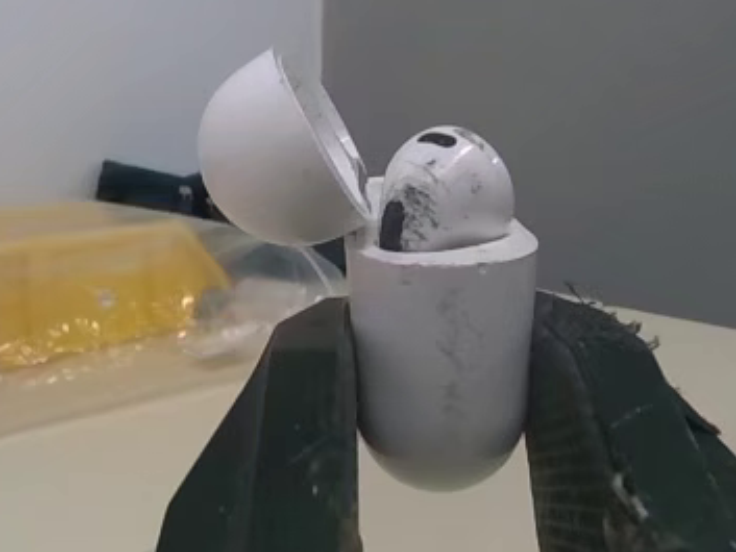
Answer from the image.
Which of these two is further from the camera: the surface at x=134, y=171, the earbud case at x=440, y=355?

The surface at x=134, y=171

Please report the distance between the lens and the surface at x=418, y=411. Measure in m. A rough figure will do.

0.08 m

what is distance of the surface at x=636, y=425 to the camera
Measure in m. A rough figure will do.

0.07 m

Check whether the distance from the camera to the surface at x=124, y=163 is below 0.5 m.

No

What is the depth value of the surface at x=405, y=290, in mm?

80 mm

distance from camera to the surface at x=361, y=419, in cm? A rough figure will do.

9 cm

